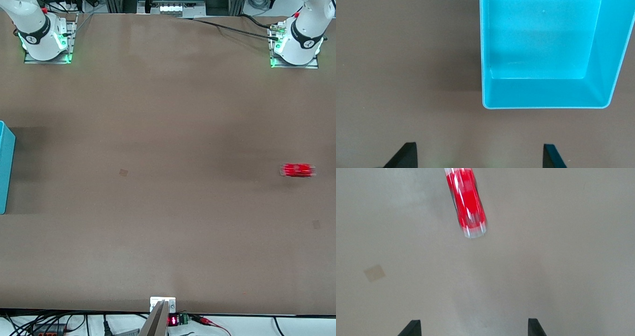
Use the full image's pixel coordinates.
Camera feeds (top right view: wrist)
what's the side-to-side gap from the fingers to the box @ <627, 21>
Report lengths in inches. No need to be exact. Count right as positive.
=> 9
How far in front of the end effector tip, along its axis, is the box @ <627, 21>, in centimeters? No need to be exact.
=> 19
